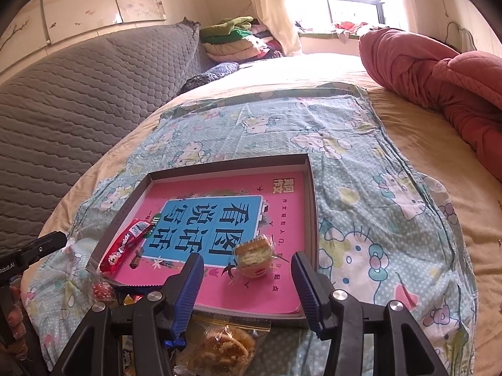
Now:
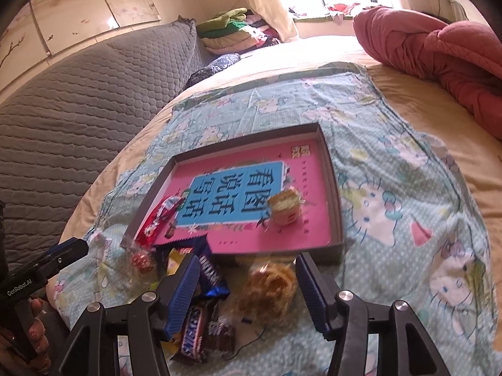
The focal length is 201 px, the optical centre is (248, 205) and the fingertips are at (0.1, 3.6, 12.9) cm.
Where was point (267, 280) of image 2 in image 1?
[222, 347]
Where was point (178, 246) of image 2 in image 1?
[133, 292]
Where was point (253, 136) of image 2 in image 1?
[235, 162]
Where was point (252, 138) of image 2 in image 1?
[233, 164]
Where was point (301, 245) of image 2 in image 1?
[266, 308]
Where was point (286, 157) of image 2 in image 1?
[267, 191]
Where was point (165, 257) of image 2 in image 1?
[121, 299]
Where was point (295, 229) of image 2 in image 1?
[263, 284]
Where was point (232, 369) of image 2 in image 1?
out of view
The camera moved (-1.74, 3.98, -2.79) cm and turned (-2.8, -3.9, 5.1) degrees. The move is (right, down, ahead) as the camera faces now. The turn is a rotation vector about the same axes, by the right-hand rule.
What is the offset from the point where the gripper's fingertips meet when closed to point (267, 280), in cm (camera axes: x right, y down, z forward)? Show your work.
Same point in image 1: (222, 347)
Lens distortion: too large to triangulate
Depth by eye ≈ 15.6 cm
Right of the camera ≈ 1.5 cm
Down from the camera ≈ 6.2 cm
From the fingertips = (right, down, depth) - fingertips = (1.5, 6.2, 15.6) - (0.1, 3.6, 12.9) = (1.4, 2.6, 2.7) cm
Would closing now pinch that exact spot? no
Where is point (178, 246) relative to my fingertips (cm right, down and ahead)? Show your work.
Same point in image 1: (133, 292)
Lens distortion: too large to triangulate
Depth by eye ≈ 18.8 cm
Right of the camera ≈ -7.0 cm
Down from the camera ≈ 4.1 cm
From the fingertips = (right, down, depth) - fingertips = (-7.0, 4.1, 18.8) - (0.1, 3.6, 12.9) = (-7.1, 0.5, 5.9) cm
Would closing now pinch that exact spot? no
